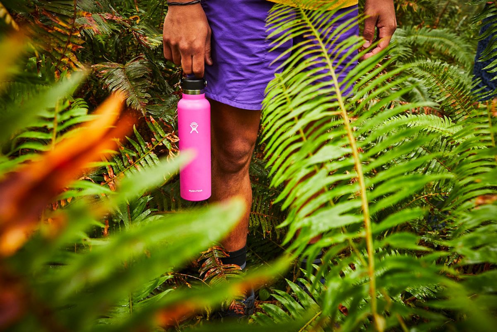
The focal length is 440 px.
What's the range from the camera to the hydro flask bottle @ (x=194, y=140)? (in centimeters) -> The camera is 102.6 centimeters from the hydro flask bottle @ (x=194, y=140).
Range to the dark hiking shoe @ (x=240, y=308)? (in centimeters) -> 103.8 centimeters or so.
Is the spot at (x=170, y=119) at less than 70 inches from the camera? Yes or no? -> Yes
